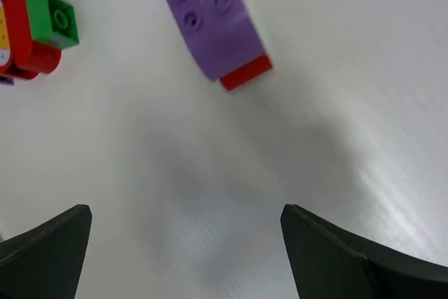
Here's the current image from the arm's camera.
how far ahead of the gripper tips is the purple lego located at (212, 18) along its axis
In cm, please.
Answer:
6.7 cm
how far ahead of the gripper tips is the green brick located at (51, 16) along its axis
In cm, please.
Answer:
16.4 cm
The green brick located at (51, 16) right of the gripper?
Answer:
No
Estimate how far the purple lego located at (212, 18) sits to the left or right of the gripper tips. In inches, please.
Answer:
0.5 in right
